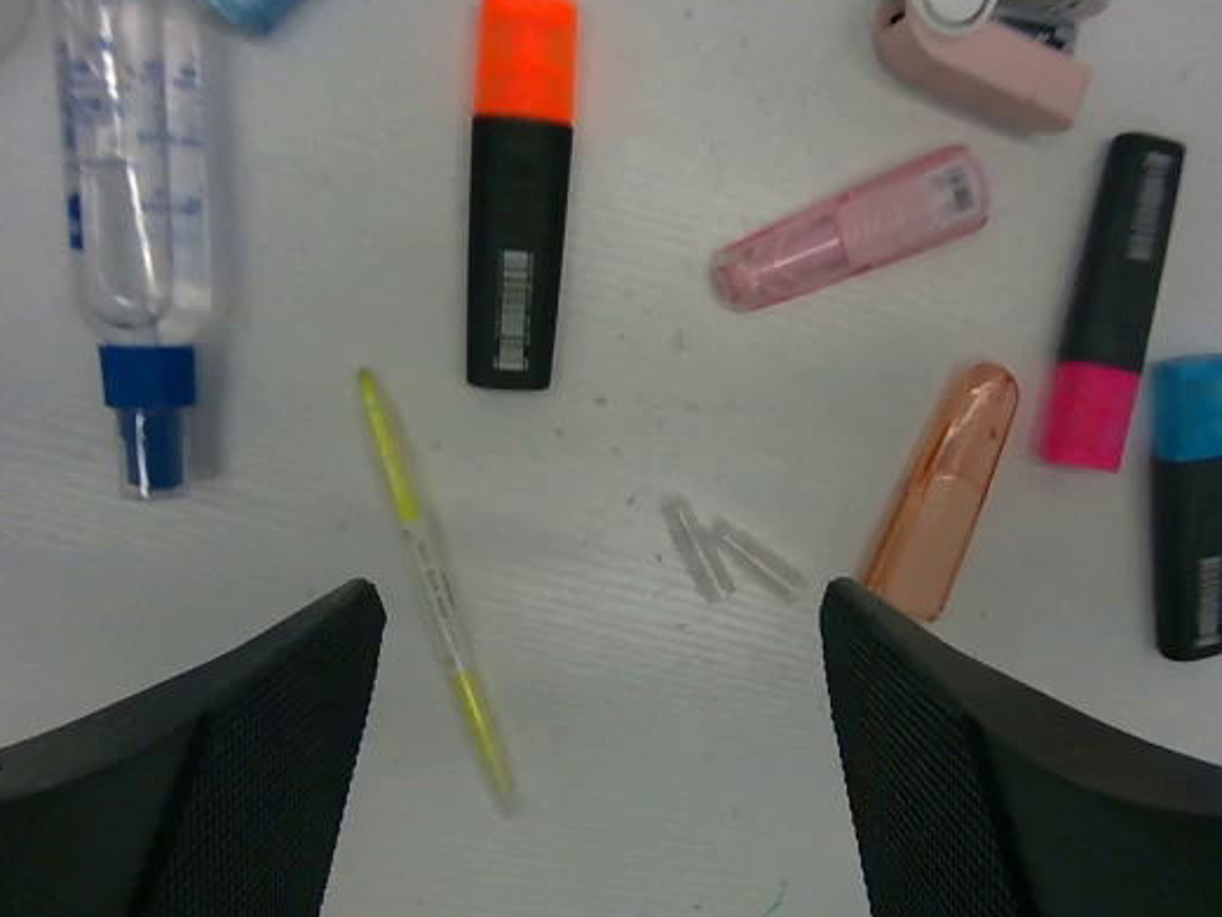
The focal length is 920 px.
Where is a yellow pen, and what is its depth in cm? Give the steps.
Position in the image: (413, 510)
Edges: (367, 368), (507, 811)
Span in the image = sqrt((507 - 367)**2 + (811 - 368)**2) = 465 px
Physical span ~ 14.4 cm
Distance = focal length * physical span / span in the image = 920 * 14.4 / 465 = 28.5 cm
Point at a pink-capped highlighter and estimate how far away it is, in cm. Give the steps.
Position in the image: (922, 205)
Edges: (717, 281), (987, 179)
Span in the image = sqrt((987 - 717)**2 + (281 - 179)**2) = 289 px
Physical span ~ 8.6 cm
Distance = focal length * physical span / span in the image = 920 * 8.6 / 289 = 27.4 cm
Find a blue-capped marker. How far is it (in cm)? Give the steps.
Position in the image: (1195, 458)
Edges: (1193, 357), (1193, 660)
Span in the image = 660 - 357 = 303 px
Physical span ~ 10.5 cm
Distance = focal length * physical span / span in the image = 920 * 10.5 / 303 = 31.9 cm
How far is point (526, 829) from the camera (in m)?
0.29
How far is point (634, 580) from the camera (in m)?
0.29
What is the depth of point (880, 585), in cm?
29.0
